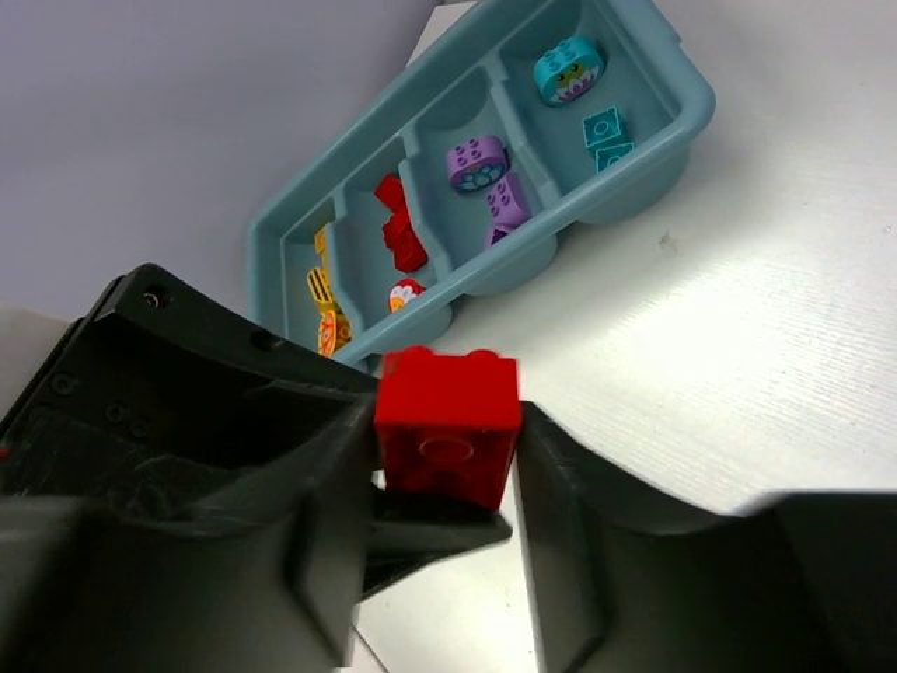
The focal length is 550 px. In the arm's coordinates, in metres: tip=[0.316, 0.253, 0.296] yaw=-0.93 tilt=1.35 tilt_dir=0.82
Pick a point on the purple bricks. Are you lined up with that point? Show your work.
Purple bricks: at (477, 161)
Spot straight below the gripper: (443, 411)
Offset right in the image ≈ -0.151 m, after correcting for the viewing angle (in raw pixels, the point is right of the landing spot)
Offset up in the image ≈ 0.342 m
Image right, in the arm's axes = (cos(yaw), sin(yaw)) = (cos(-0.93), sin(-0.93)) = (0.598, -0.802)
Image up, in the arm's axes = (-sin(yaw), cos(yaw)) = (0.802, 0.598)
Move = offset right × image right + offset up × image up = -0.151 × (0.598, -0.802) + 0.342 × (0.802, 0.598) = (0.184, 0.326) m
Goal = tip + move = (0.316, 0.253) + (0.184, 0.326) = (0.500, 0.579) m
Distance to move = √(0.184² + 0.326²) = 0.374 m
Lined up (within 0.02 m)? 0.374 ≥ 0.02, so no
